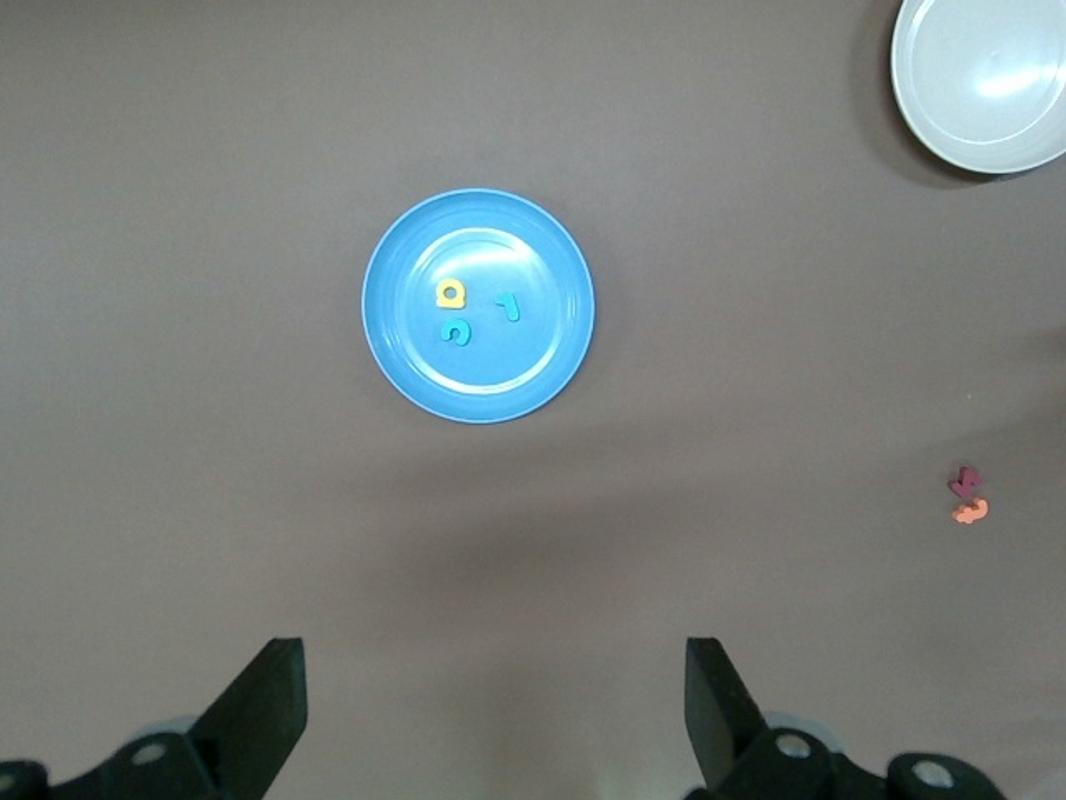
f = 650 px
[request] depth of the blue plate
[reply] 57 cm
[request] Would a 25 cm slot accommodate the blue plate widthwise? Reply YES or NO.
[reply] YES
